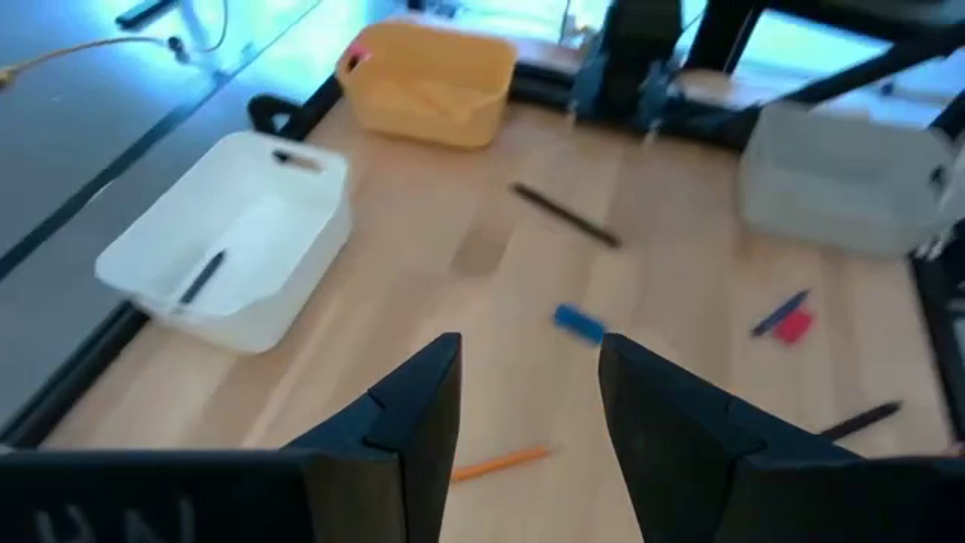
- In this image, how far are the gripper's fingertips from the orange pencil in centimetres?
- 30.9 cm
